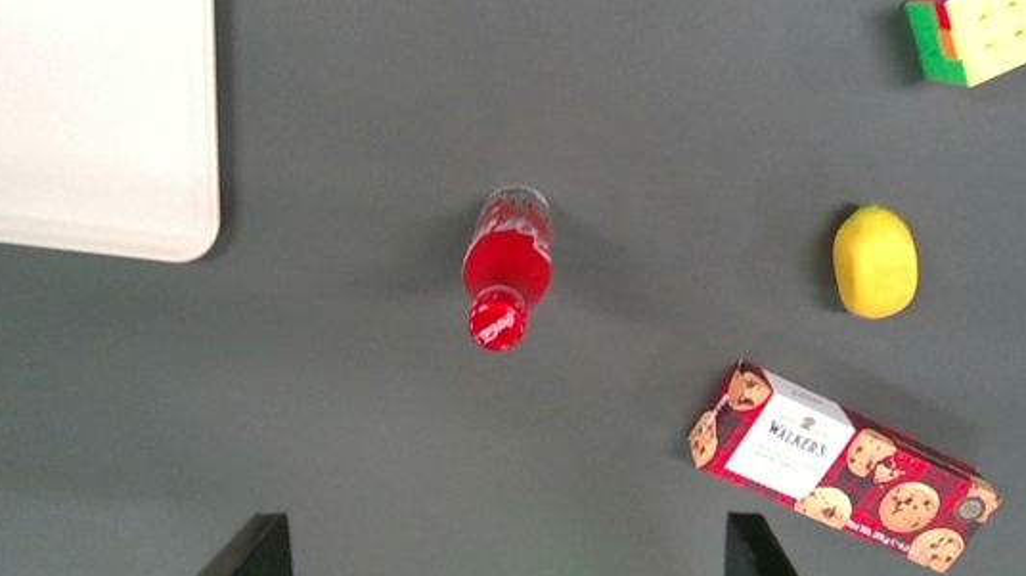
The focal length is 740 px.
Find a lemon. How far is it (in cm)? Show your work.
Position in the image: (875, 259)
Edge pixels: (875, 205), (875, 318)
Apparent span = 318 - 205 = 113 px
Real span ≈ 7.9 cm
Distance = focal length * real span / apparent span = 740 * 7.9 / 113 = 51.7 cm
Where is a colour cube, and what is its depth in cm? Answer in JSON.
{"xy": [981, 22], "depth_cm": 44.0}
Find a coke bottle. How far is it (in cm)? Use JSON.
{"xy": [506, 263], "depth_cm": 40.9}
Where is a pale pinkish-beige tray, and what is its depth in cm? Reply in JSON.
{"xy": [60, 46], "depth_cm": 48.9}
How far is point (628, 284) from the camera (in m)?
0.554
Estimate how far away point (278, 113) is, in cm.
50.8
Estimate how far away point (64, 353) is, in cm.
56.9
